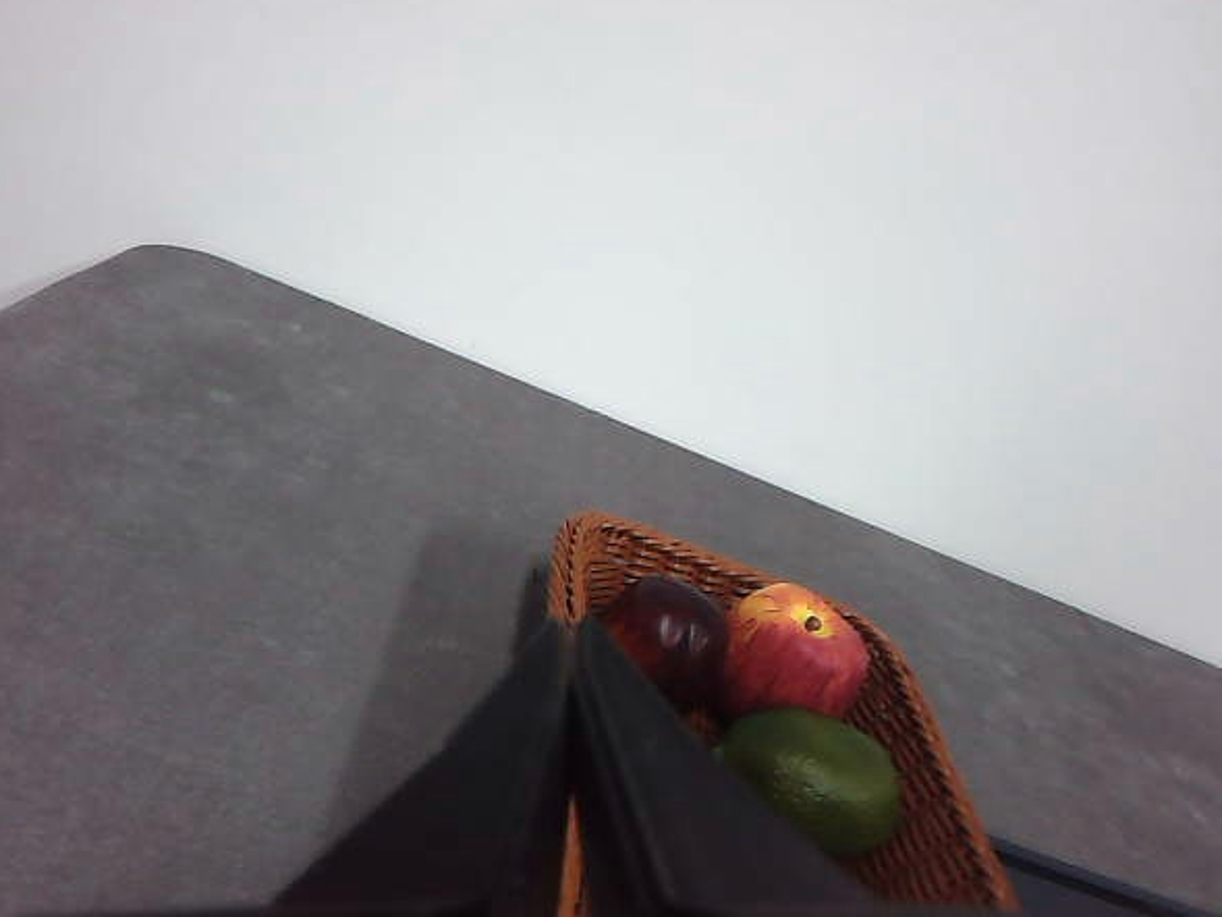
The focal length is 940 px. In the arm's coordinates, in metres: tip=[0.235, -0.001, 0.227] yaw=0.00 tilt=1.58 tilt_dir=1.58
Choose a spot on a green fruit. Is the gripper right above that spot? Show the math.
Green fruit: at (818, 770)
Spot straight below the gripper: below the picture
Error right in the picture ≈ 0.166 m
Error up in the picture ≈ 0.212 m
Picture right, in the arm's axes = (cos(yaw), sin(yaw)) = (cos(0.00), sin(0.00)) = (1.000, 0.000)
Picture up, in the arm's axes = (-sin(yaw), cos(yaw)) = (0.000, 1.000)
Move = error right × picture right + error up × picture up = 0.166 × (1.000, 0.000) + 0.212 × (0.000, 1.000) = (0.166, 0.212) m
Target = tip + move = (0.235, -0.001) + (0.166, 0.212) = (0.401, 0.211) m
Distance to move = √(0.166² + 0.212²) = 0.269 m
Lined up (within 0.02 m)? 0.269 ≥ 0.02, so no
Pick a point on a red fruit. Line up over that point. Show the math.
Red fruit: at (795, 652)
Spot straight below the gripper: below the picture
Error right in the picture ≈ 0.159 m
Error up in the picture ≈ 0.265 m
Picture right, in the arm's axes = (cos(yaw), sin(yaw)) = (cos(0.00), sin(0.00)) = (1.000, 0.000)
Picture up, in the arm's axes = (-sin(yaw), cos(yaw)) = (0.000, 1.000)
Move = error right × picture right + error up × picture up = 0.159 × (1.000, 0.000) + 0.265 × (0.000, 1.000) = (0.159, 0.265) m
Target = tip + move = (0.235, -0.001) + (0.159, 0.265) = (0.394, 0.264) m
Distance to move = √(0.159² + 0.265²) = 0.309 m
Lined up before moving (within 0.02 m)? 0.309 ≥ 0.02, so no
